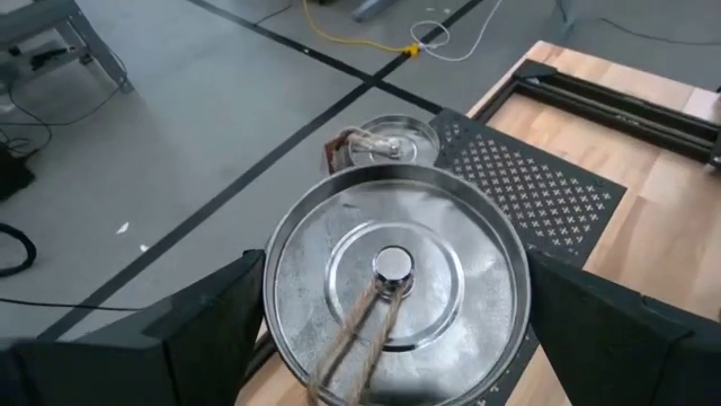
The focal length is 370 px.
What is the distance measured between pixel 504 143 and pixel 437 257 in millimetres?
346

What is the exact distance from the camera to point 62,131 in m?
2.07

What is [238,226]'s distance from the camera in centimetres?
159.1

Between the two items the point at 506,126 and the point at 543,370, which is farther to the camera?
the point at 506,126

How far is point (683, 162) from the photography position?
55.1 cm

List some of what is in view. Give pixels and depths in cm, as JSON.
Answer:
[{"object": "silvery can-like candle stick holder", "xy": [393, 281], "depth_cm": 10.3}]

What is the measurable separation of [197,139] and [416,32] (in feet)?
5.10

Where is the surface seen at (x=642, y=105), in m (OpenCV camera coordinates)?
(0.471, -0.170, 0.608)

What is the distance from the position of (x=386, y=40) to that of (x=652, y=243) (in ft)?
7.36

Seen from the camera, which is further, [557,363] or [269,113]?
[269,113]

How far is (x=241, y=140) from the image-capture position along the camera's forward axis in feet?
6.28

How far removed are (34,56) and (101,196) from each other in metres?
0.99

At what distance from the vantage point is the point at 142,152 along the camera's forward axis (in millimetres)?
1915

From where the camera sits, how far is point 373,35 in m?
2.43

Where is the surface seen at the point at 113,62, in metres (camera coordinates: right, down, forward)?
(-1.476, -0.848, 2.128)

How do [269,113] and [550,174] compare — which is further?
[269,113]

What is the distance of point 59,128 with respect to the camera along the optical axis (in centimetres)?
208.4

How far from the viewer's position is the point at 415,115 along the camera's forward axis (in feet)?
6.36
